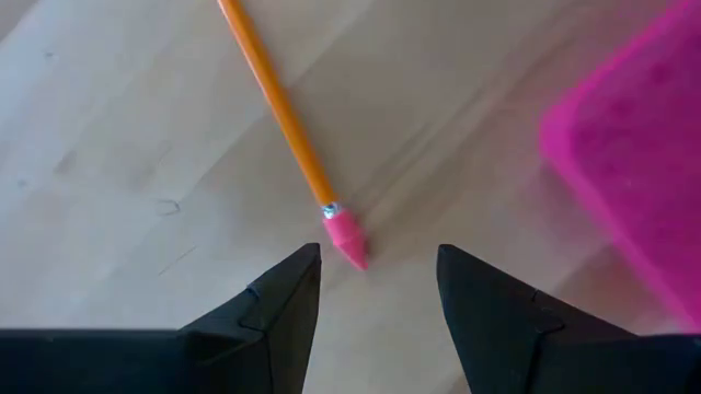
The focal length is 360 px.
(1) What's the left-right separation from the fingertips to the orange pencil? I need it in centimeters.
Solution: left 1.5
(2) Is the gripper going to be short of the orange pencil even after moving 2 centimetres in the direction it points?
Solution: yep
